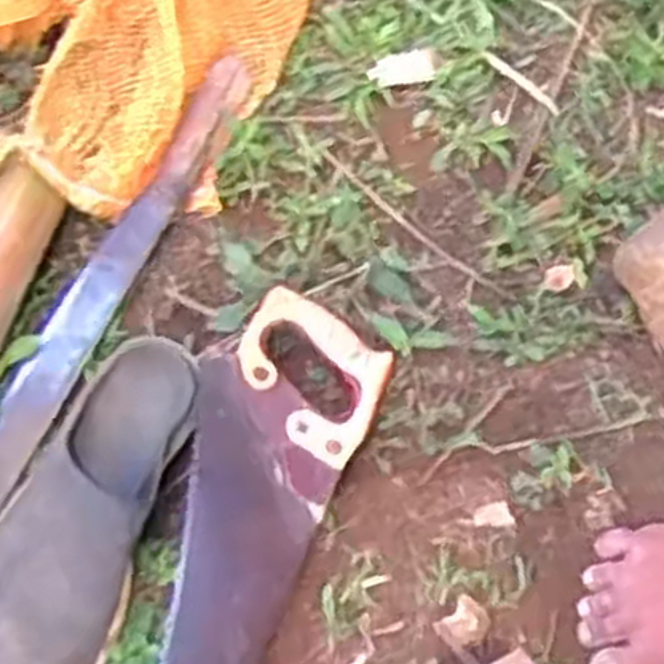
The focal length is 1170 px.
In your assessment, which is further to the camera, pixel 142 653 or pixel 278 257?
pixel 278 257

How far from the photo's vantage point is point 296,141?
0.99m

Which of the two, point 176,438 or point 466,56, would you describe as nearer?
point 176,438

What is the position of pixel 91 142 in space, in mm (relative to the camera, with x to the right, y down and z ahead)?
(-191, -150, 919)

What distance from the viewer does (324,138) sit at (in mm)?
994

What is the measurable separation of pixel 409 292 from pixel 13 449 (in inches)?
12.92

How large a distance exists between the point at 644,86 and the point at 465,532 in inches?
16.84

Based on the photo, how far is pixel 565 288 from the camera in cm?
94.4

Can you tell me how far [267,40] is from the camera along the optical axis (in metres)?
1.02

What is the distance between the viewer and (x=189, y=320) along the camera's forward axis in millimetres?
932

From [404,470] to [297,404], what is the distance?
97mm

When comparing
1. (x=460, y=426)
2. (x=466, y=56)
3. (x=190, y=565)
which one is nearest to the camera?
(x=190, y=565)

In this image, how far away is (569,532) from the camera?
879 mm

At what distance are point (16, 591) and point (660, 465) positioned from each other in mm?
476

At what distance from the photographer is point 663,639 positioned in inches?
32.25

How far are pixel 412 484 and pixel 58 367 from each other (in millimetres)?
284

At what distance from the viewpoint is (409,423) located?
0.91 meters

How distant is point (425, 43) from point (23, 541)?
0.54 meters

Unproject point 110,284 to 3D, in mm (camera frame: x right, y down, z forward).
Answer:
(-175, -37, 922)

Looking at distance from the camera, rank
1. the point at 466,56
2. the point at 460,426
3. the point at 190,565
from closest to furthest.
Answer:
1. the point at 190,565
2. the point at 460,426
3. the point at 466,56

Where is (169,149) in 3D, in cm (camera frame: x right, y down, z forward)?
(-13.4, -15.1, 95.8)

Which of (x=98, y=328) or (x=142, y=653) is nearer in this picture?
(x=142, y=653)

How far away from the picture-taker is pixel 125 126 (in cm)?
93.9
